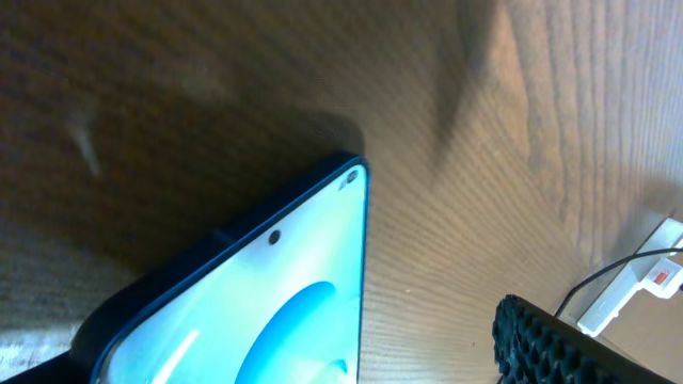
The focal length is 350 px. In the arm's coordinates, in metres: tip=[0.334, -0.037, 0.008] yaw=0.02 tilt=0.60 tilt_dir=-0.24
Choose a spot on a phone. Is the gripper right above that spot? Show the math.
Phone: pixel (242, 315)
Going straight down, the gripper lands at: (318, 285)
Offset right in the image ~ -0.024 m
Offset up in the image ~ 0.007 m, ignoring height (the point only appears below the landing spot because of the viewpoint)
Image right, in the arm's axes = (cos(yaw), sin(yaw)) = (cos(0.02), sin(0.02)) = (1.000, 0.020)
Image up, in the arm's axes = (-sin(yaw), cos(yaw)) = (-0.020, 1.000)
Move = offset right * image right + offset up * image up = -0.024 * (1.000, 0.020) + 0.007 * (-0.020, 1.000) = (-0.024, 0.007) m
Target = tip + move = (0.334, -0.037) + (-0.024, 0.007) = (0.310, -0.030) m
Distance to move = sqrt((-0.024)**2 + 0.007**2) = 0.025 m
Lined up (within 0.02 m)? 0.025 >= 0.02, so no
